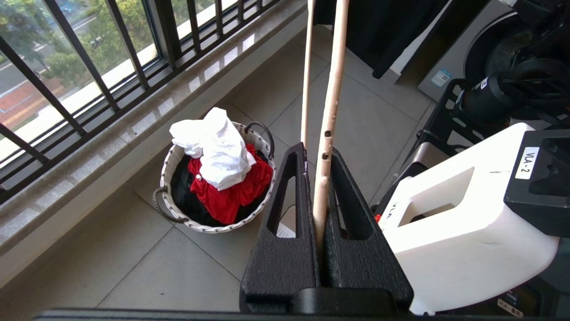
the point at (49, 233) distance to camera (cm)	100.7
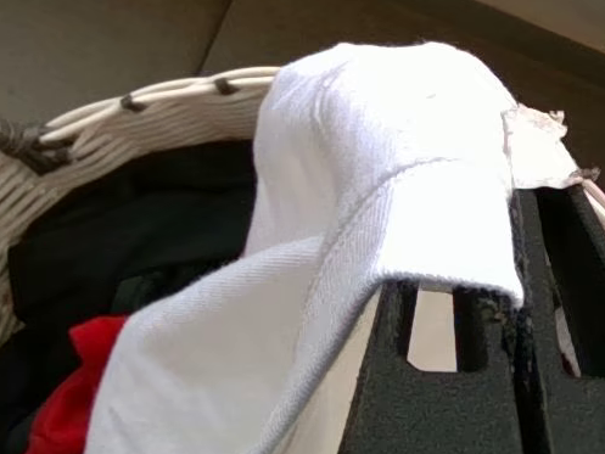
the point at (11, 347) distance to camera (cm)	42.1
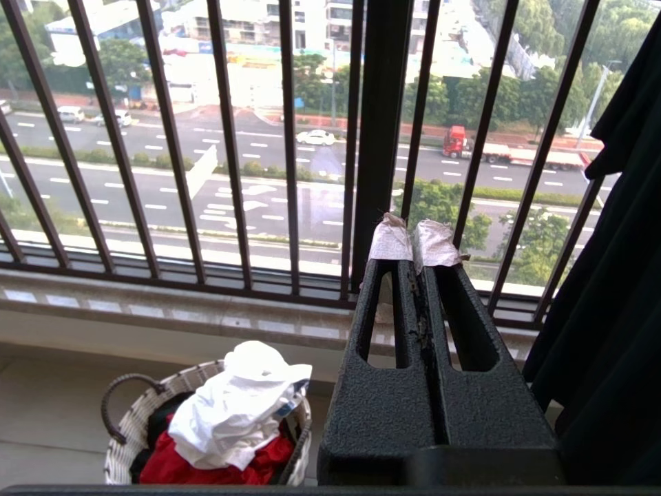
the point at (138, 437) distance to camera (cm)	95.9
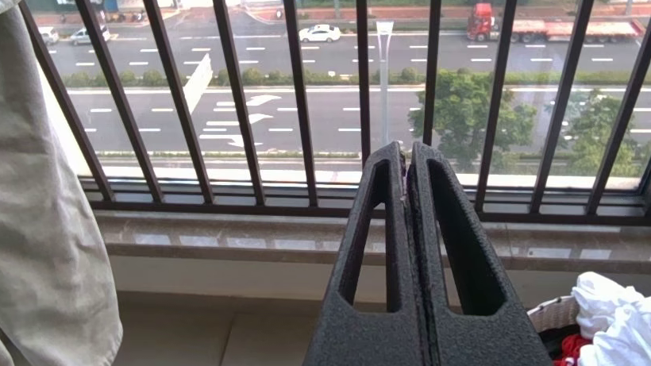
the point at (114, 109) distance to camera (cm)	119.8
